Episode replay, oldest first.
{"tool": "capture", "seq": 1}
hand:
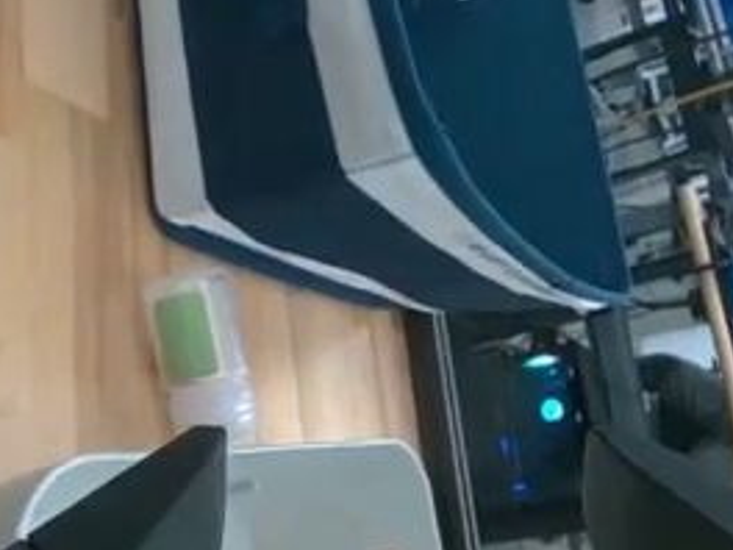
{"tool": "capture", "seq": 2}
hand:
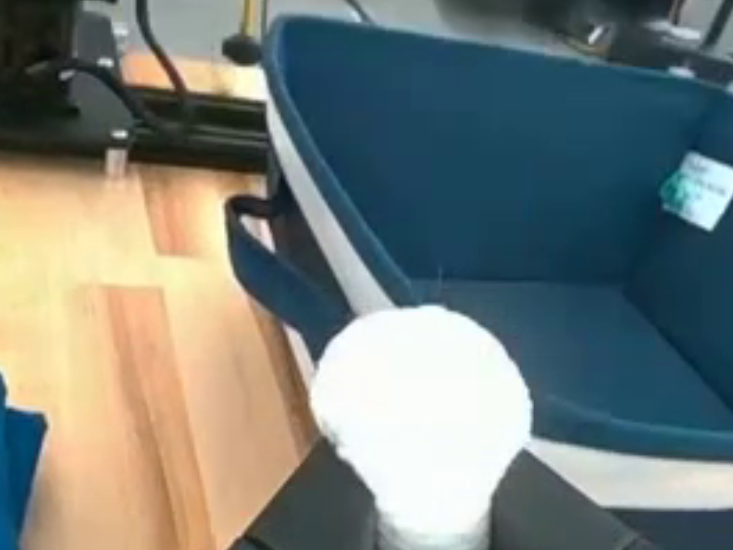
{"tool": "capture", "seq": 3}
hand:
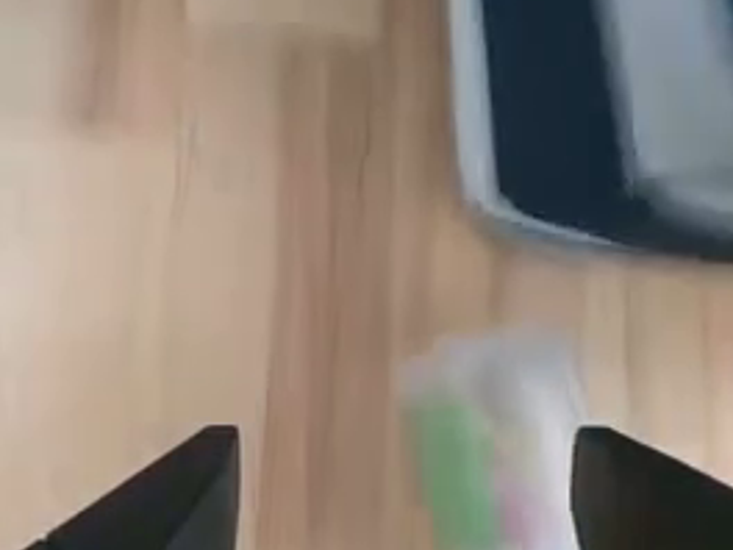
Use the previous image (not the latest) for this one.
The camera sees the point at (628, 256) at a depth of 55.9 cm.
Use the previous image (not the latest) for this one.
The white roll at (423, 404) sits 9.3 cm from the camera.
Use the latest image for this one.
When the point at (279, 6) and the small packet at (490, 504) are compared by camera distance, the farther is the point at (279, 6).
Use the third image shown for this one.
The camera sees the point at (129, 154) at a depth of 17.9 cm.
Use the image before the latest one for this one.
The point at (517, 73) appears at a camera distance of 46.8 cm.
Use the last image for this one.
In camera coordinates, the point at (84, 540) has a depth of 7.3 cm.
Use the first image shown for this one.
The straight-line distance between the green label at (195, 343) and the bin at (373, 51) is 12.0 cm.
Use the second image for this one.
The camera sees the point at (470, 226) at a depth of 50.2 cm.
